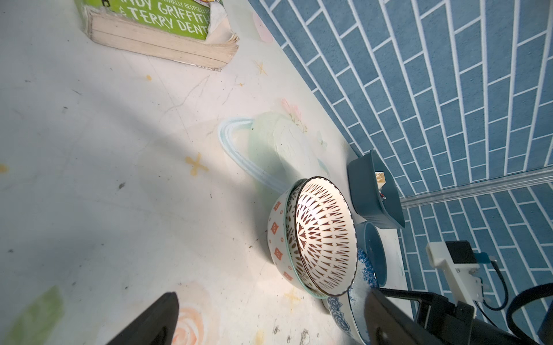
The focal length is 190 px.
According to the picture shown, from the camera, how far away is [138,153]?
154 millimetres

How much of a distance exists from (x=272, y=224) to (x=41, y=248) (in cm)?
15.4

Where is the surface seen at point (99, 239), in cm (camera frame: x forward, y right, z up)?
(12.4, -11.0, -3.3)

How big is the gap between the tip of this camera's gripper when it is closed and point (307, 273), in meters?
0.076

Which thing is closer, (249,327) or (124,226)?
(124,226)

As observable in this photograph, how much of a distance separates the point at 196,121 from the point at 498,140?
79.0 cm

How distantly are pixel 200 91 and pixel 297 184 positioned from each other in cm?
14.2

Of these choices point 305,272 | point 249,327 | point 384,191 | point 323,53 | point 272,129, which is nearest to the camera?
point 305,272

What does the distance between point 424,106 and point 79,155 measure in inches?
25.73

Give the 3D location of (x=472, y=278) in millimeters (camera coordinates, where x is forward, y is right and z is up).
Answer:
(239, 252, -109)

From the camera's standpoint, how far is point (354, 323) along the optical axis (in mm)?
232

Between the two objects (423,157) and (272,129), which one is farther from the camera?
(423,157)

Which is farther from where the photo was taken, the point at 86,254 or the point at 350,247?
the point at 350,247

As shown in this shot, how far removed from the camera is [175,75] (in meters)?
0.194

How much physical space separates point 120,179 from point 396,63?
53.4 cm

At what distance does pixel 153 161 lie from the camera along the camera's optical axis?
160 mm

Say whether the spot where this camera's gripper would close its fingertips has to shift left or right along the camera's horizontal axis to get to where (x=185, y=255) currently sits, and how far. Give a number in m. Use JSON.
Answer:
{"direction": "left", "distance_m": 0.070}

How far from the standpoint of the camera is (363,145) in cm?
62.1

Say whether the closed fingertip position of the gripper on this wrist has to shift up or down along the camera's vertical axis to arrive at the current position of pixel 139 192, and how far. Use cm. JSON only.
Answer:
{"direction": "up", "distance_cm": 4.5}

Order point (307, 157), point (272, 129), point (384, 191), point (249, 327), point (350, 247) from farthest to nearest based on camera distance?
point (384, 191) → point (307, 157) → point (272, 129) → point (350, 247) → point (249, 327)

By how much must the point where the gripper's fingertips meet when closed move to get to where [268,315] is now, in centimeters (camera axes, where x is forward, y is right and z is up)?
(11.2, -0.2, -8.1)

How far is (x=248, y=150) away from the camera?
0.815ft

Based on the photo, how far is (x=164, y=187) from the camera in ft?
0.530

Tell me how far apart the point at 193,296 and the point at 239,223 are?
7.5 cm

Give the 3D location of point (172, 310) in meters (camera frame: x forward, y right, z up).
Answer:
(0.091, -0.046, -0.055)

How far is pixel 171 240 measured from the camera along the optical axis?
0.156 metres

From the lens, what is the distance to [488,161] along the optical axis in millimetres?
606
